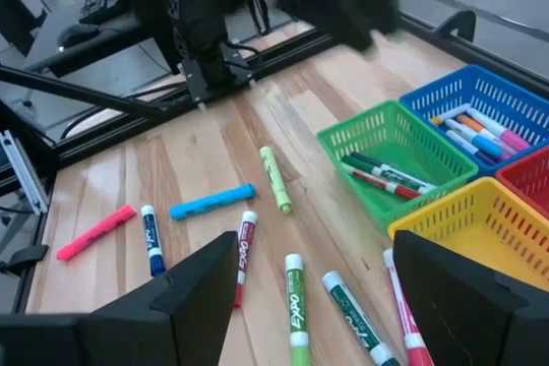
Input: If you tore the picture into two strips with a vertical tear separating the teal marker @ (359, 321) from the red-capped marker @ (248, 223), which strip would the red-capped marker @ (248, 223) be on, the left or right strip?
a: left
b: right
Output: a
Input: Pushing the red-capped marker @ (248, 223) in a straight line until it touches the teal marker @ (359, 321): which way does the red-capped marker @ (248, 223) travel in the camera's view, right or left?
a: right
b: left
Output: a
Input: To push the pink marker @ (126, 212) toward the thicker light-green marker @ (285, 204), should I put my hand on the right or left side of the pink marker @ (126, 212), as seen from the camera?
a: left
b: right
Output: a
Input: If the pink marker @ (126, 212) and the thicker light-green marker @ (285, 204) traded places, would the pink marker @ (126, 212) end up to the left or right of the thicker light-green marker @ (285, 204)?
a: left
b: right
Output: b
